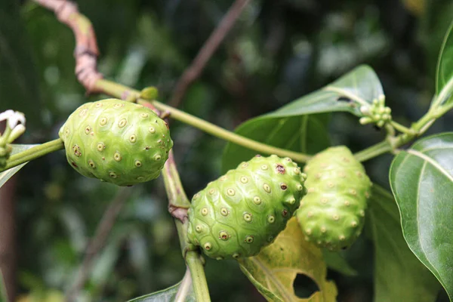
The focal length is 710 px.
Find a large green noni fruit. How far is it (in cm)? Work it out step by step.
Position in the image: (245, 207)
Opposite edges: (195, 244), (300, 169)
Apparent size = sqrt((300 - 195)^2 + (244 - 169)^2) = 129 px
Real size: about 6.8 cm
Distance = focal length * real size / apparent size = 710 * 6.8 / 129 = 37.4 cm
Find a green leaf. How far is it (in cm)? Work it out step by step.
Position in the image: (306, 118)
Opposite edges: (223, 160), (377, 80)
Apparent size = sqrt((377 - 223)^2 + (160 - 80)^2) = 174 px
Real size: about 12.1 cm
Distance = focal length * real size / apparent size = 710 * 12.1 / 174 = 49.4 cm
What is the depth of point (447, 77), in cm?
48.1
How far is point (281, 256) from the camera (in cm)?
42.9
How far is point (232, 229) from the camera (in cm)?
37.5
